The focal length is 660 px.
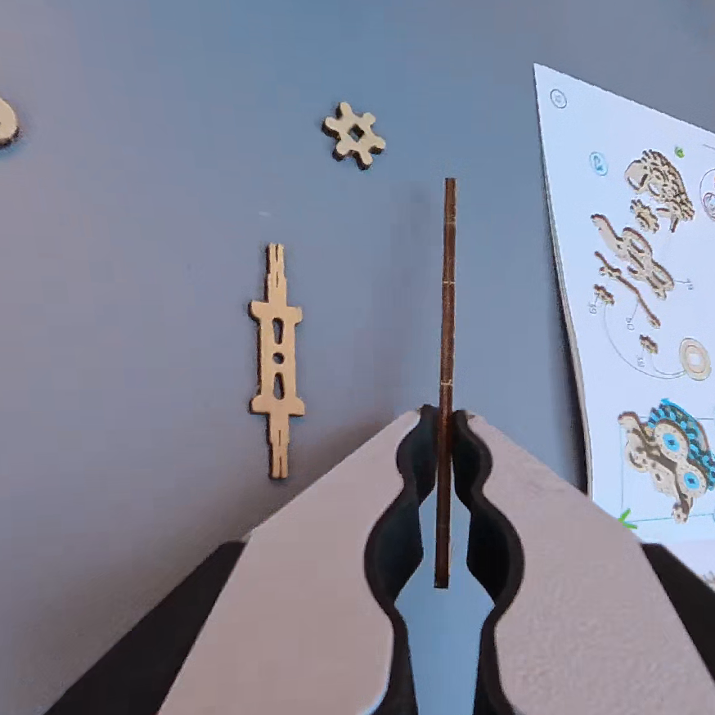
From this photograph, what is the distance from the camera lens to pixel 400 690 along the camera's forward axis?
6.8 centimetres

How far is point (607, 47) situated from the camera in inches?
9.31

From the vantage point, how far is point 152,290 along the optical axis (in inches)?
5.94

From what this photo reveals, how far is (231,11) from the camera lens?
7.00 inches

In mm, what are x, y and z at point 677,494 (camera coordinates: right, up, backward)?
(101, -43, -190)

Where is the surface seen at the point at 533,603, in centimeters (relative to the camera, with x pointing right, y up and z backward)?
(2.3, -3.2, -7.8)

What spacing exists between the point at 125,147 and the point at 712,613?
144 mm

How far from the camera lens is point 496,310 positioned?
18.7cm

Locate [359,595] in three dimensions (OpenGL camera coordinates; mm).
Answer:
(1, -32, -83)

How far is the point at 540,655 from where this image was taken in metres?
0.07

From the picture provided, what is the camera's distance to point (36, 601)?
0.409ft

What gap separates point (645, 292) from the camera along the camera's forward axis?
20.9cm

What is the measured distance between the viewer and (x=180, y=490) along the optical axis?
14.0 cm
